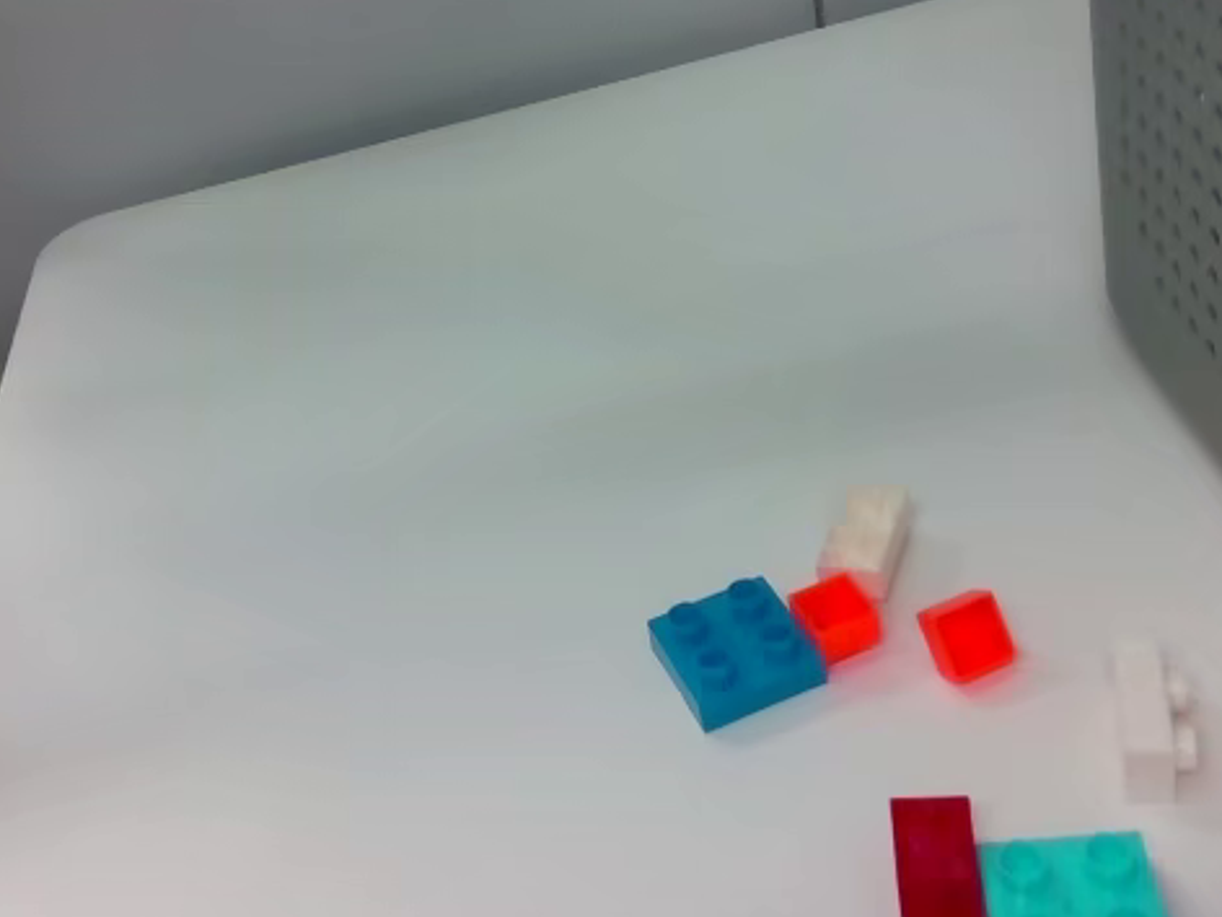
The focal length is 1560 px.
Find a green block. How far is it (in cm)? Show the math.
Location: (1070, 887)
Endpoints: (985, 885), (1155, 885)
Size in the image = 1155 − 985 = 170 px
Physical size ≈ 3.1 cm
Distance from the camera = focal length × physical size ÷ size in the image = 1560 × 3.1 ÷ 170 = 28.4 cm
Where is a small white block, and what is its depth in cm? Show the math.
Location: (863, 545)
Endpoints: (835, 526), (901, 548)
Size in the image = √((901 − 835)² + (548 − 526)²) = 70 px
Physical size ≈ 1.7 cm
Distance from the camera = focal length × physical size ÷ size in the image = 1560 × 1.7 ÷ 70 = 37.9 cm
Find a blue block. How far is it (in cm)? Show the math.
Location: (736, 654)
Endpoints: (671, 677), (798, 624)
Size in the image = √((798 − 671)² + (677 − 624)²) = 138 px
Physical size ≈ 3.2 cm
Distance from the camera = focal length × physical size ÷ size in the image = 1560 × 3.2 ÷ 138 = 36.2 cm
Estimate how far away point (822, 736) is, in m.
0.353
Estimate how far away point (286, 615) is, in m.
0.428
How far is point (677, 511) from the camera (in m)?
0.427
